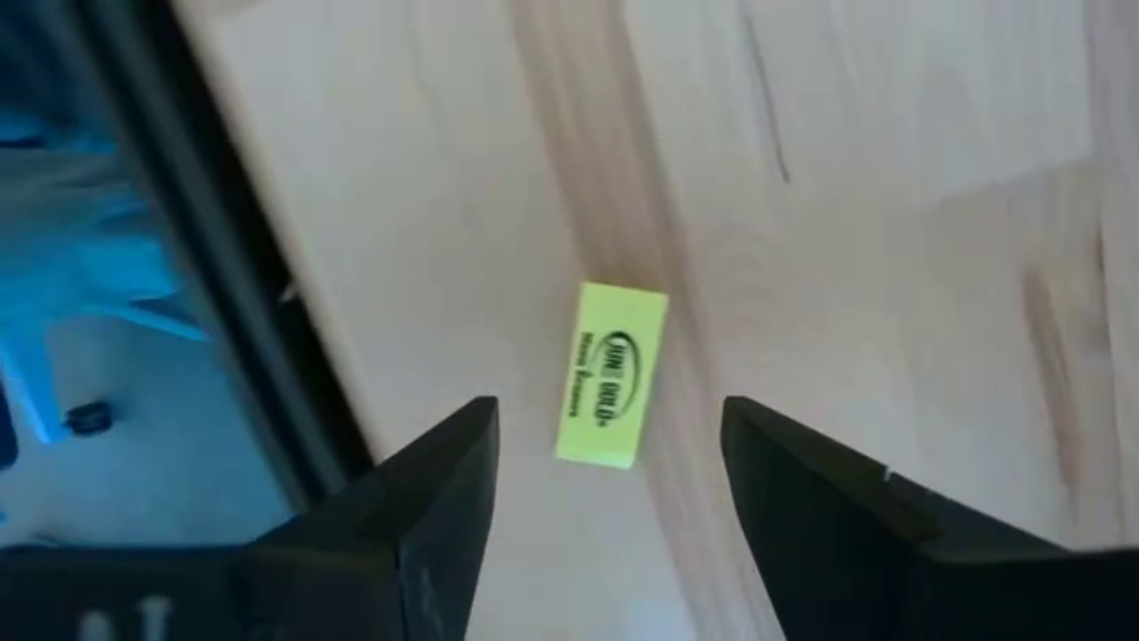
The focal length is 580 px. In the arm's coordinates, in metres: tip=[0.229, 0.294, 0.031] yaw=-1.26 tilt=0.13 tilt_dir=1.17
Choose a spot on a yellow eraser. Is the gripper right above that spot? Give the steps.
Yellow eraser: at (609, 376)
Going straight down, the gripper lands at: (627, 341)
Error right in the picture ≈ -0.004 m
Error up in the picture ≈ -0.010 m
Picture right, in the arm's axes = (cos(yaw), sin(yaw)) = (cos(-1.26), sin(-1.26)) = (0.306, -0.952)
Picture up, in the arm's axes = (-sin(yaw), cos(yaw)) = (0.952, 0.306)
Move = error right × picture right + error up × picture up = -0.004 × (0.306, -0.952) + (-0.010) × (0.952, 0.306) = (-0.011, 0.001) m
Goal = tip + move = (0.229, 0.294) + (-0.011, 0.001) = (0.218, 0.295) m
Distance to move = √((-0.011)² + 0.001²) = 0.011 m
Lined up (within 0.02 m)? 0.011 < 0.02, so yes
